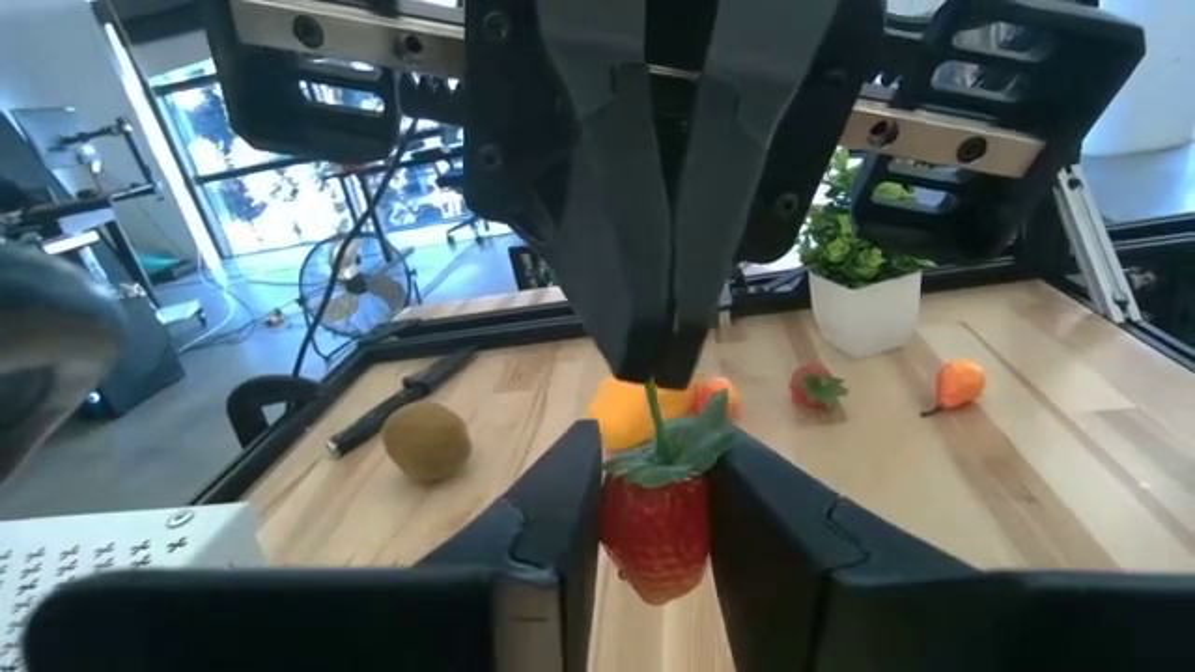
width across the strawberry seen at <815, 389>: 4 cm
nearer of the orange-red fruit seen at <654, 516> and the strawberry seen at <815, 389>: the orange-red fruit
